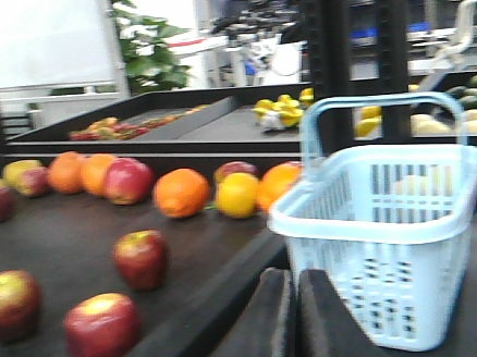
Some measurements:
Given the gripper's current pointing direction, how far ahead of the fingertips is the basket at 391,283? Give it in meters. 0.351
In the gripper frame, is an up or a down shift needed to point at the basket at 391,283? down
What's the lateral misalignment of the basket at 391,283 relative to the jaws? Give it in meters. right: 0.099
